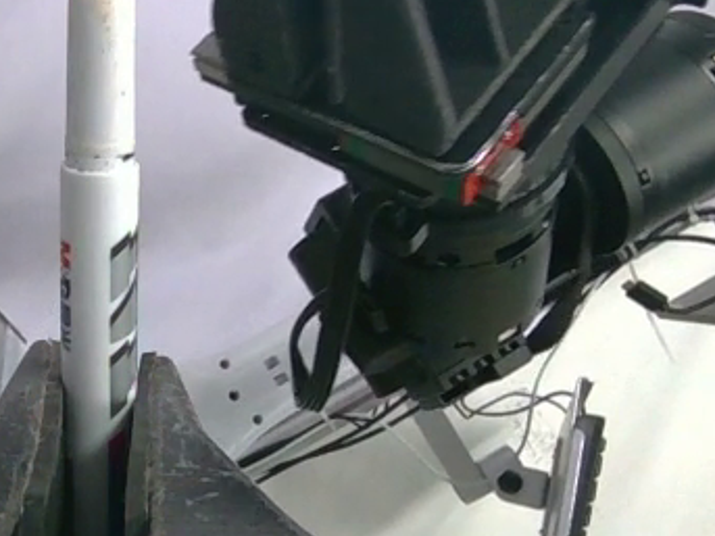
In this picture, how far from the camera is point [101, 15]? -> 9.9 centimetres
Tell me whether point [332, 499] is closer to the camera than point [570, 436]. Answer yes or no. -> no
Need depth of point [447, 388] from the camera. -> 32.0 centimetres
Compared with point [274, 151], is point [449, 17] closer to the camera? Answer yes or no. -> yes
